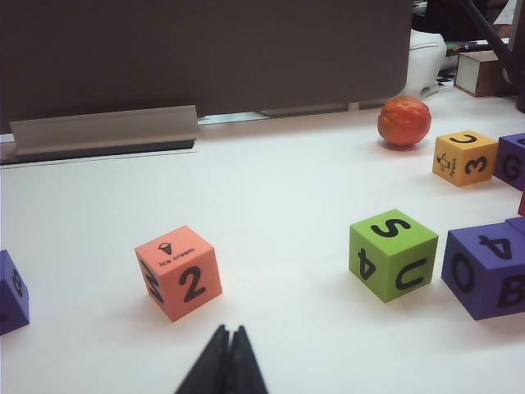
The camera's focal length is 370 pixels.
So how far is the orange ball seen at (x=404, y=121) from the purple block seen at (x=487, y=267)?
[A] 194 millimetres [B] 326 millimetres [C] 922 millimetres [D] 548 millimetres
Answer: [B]
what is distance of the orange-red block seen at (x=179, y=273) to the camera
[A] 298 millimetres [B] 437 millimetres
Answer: [A]
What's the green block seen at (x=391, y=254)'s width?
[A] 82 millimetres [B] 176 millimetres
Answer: [A]
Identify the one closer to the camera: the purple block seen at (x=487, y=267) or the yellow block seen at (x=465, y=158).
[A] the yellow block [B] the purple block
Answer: [B]
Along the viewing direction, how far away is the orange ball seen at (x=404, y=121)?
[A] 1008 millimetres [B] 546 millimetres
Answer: [B]
